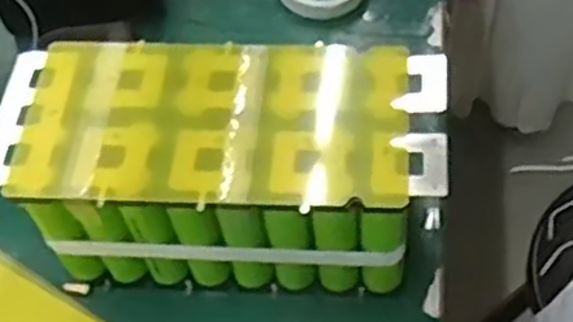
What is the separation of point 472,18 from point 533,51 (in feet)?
0.38

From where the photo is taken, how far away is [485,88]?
141.5cm

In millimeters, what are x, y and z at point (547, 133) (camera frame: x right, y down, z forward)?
(455, -48, 1461)

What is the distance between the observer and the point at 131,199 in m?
0.58

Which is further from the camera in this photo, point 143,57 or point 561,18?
point 561,18

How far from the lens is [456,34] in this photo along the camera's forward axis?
1337 mm

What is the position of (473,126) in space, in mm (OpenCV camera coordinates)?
(329, -60, 1480)

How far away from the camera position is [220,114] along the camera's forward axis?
60.1 centimetres

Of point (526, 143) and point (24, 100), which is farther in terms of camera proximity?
point (526, 143)

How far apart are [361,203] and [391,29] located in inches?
11.97

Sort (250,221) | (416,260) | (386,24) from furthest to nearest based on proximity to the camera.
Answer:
(386,24) → (416,260) → (250,221)

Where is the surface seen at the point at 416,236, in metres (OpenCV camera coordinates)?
(0.102, 0.060, 0.665)

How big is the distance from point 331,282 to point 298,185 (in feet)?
0.42

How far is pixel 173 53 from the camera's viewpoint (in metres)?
0.64

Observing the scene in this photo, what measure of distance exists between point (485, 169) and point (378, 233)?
0.97 metres

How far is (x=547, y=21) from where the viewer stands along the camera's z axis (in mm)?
1279

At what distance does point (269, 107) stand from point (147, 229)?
0.12 m

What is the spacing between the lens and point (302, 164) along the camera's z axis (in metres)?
0.58

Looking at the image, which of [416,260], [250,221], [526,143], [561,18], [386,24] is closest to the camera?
[250,221]

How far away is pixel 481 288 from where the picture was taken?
5.178 ft

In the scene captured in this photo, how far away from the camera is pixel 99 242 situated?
63.6 cm

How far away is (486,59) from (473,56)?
0.02 meters

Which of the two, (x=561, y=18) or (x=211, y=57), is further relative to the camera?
(x=561, y=18)
